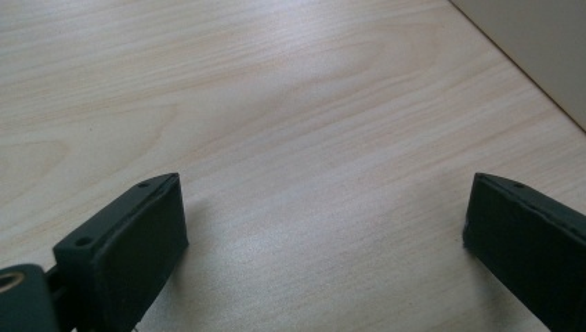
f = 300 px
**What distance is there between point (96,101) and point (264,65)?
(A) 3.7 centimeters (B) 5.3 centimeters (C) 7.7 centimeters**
C

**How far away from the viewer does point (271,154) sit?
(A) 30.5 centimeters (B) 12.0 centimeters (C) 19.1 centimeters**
B

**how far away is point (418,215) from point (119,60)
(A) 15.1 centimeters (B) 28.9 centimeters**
A

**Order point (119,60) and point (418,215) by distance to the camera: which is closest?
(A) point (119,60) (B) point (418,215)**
B

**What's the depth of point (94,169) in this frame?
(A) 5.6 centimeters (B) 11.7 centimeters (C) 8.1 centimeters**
B

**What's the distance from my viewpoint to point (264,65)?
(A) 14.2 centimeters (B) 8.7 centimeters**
A

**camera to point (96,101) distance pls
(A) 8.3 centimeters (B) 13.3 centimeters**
B

